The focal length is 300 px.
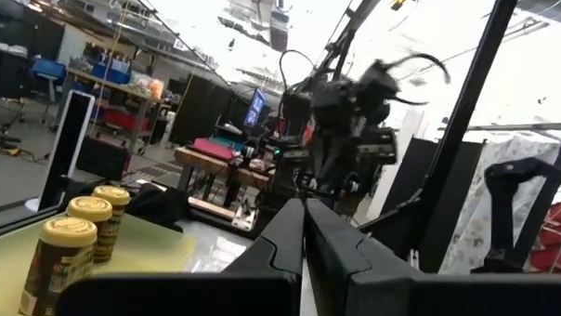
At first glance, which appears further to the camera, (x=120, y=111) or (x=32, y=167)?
(x=120, y=111)

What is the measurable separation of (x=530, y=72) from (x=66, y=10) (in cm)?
609.5

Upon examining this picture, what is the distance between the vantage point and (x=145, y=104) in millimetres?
4597

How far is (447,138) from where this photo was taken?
2.466 ft

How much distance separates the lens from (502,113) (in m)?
4.315

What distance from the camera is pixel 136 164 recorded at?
13.619 feet

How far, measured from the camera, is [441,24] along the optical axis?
3555mm

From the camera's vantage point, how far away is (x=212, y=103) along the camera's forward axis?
4.930m

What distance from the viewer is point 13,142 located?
11.004 feet

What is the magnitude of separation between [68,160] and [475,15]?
4.142 m

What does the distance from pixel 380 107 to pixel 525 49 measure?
13.633 ft

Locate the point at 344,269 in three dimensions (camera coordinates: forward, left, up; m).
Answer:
(0.062, -0.013, -0.023)

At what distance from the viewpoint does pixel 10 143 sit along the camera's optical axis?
130.50 inches

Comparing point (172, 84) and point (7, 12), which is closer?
point (7, 12)

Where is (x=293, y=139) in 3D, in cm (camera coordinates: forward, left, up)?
(50.2, -2.1, 3.0)

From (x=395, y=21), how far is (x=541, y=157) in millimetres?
2244

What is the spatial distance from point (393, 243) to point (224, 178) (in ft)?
4.080

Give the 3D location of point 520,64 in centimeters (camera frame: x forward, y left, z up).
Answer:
(363.4, -289.8, 112.7)

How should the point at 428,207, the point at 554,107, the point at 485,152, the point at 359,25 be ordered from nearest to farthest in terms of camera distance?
1. the point at 428,207
2. the point at 359,25
3. the point at 485,152
4. the point at 554,107

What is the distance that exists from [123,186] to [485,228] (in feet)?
10.410

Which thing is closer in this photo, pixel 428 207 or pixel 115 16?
pixel 428 207

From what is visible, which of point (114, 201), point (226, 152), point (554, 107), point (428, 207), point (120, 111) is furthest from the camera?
point (120, 111)

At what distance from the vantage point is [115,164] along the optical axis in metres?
3.429
